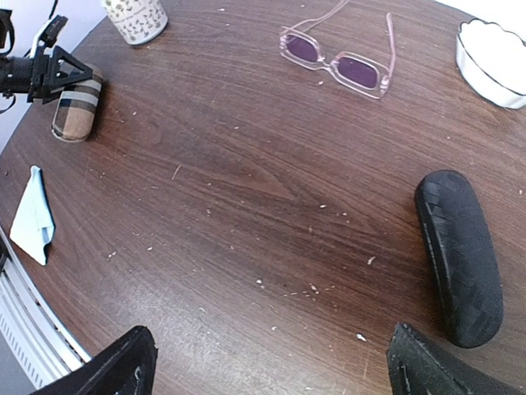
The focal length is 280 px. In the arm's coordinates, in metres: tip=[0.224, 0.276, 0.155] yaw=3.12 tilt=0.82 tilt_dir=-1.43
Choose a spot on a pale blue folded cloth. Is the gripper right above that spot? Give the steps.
Pale blue folded cloth: pixel (33, 218)
Spot straight below the gripper: (301, 321)
Offset right in the picture ≈ -0.392 m
Offset up in the picture ≈ 0.111 m
Picture right, in the arm's axes = (cos(yaw), sin(yaw)) = (cos(3.12), sin(3.12)) = (-1.000, 0.022)
Picture up, in the arm's axes = (-sin(yaw), cos(yaw)) = (-0.022, -1.000)
Move = offset right × picture right + offset up × picture up = -0.392 × (-1.000, 0.022) + 0.111 × (-0.022, -1.000) = (0.390, -0.120) m
New position = tip + move = (0.224, 0.276) + (0.390, -0.120) = (0.614, 0.156) m
Distance to move = √(0.390² + (-0.120)²) = 0.408 m
Lined up (within 0.02 m)? 0.408 ≥ 0.02, so no
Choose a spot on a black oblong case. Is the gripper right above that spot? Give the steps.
Black oblong case: pixel (461, 255)
Spot straight below the gripper: (301, 321)
Offset right in the picture ≈ 0.135 m
Offset up in the picture ≈ 0.039 m
Picture right, in the arm's axes = (cos(yaw), sin(yaw)) = (cos(3.12), sin(3.12)) = (-1.000, 0.022)
Picture up, in the arm's axes = (-sin(yaw), cos(yaw)) = (-0.022, -1.000)
Move = offset right × picture right + offset up × picture up = 0.135 × (-1.000, 0.022) + 0.039 × (-0.022, -1.000) = (-0.136, -0.036) m
New position = tip + move = (0.224, 0.276) + (-0.136, -0.036) = (0.088, 0.240) m
Distance to move = √((-0.136)² + (-0.036)²) = 0.141 m
Lined up (within 0.02 m)? 0.141 ≥ 0.02, so no
